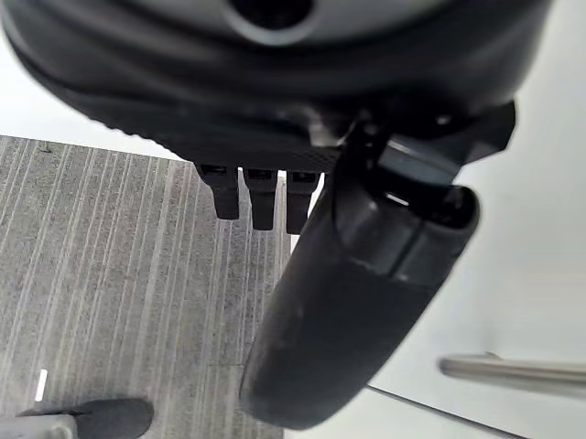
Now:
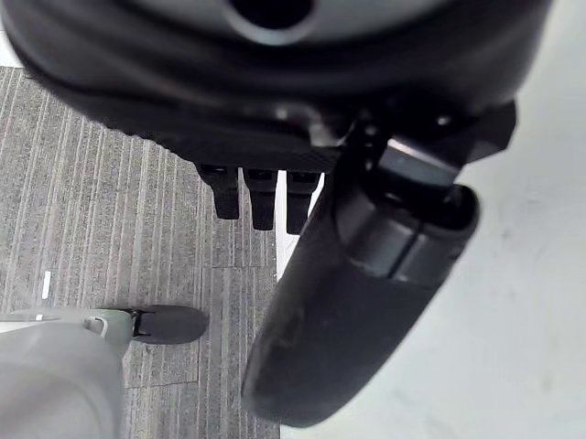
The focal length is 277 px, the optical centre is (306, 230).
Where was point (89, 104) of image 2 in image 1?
on the gripper
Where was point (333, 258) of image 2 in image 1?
on the gripper
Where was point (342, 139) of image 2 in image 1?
on the gripper
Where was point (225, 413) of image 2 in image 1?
out of view
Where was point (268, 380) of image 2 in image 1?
on the gripper
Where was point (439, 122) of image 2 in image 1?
on the gripper
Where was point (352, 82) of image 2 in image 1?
on the gripper
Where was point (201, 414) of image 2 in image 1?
out of view
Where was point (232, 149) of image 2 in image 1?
on the gripper
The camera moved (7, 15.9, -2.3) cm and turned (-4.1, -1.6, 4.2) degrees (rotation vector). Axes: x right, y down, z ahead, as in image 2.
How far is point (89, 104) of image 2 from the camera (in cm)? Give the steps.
Match in image 1: it moves with the camera, so can't triangulate
Depth by eye ≈ 5.1 cm
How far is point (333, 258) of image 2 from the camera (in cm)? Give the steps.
Match in image 1: it moves with the camera, so can't triangulate
Depth by eye ≈ 5.7 cm
